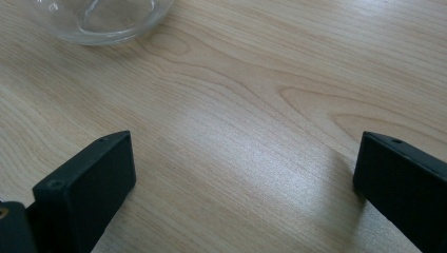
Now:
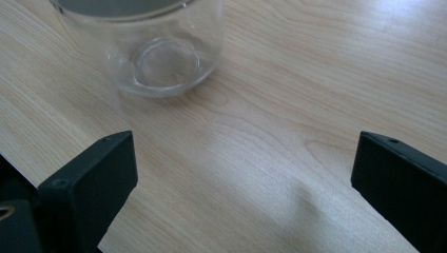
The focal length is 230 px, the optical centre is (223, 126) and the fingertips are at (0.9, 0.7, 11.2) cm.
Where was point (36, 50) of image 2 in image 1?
out of view
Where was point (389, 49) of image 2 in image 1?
out of view
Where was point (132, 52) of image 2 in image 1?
[77, 5]
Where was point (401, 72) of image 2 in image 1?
[387, 10]
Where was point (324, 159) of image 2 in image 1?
[301, 107]
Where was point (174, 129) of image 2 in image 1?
[125, 83]
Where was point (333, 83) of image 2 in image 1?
[311, 25]
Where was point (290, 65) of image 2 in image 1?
[261, 8]
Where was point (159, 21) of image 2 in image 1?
out of view
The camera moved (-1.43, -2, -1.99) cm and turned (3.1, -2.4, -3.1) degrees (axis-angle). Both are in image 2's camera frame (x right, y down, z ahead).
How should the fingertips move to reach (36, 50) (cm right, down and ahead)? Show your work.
Match in image 1: out of view, so can't triangulate
Estimated depth ≈ 17.4 cm
Right of the camera ≈ -14.3 cm
Down from the camera ≈ -5.8 cm
Offset = (right, down, depth) − fingertips = (-14.3, -5.8, 17.4) − (0.9, 0.7, 11.2) = (-15.2, -6.5, 6.2) cm
Would the fingertips close on that exact spot? no
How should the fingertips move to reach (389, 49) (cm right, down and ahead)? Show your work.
Match in image 1: out of view, so can't triangulate
Estimated depth ≈ 16.7 cm
Right of the camera ≈ 12.2 cm
Down from the camera ≈ -5.7 cm
Offset = (right, down, depth) − fingertips = (12.2, -5.7, 16.7) − (0.9, 0.7, 11.2) = (11.3, -6.4, 5.5) cm
Would the fingertips close on that exact spot? no
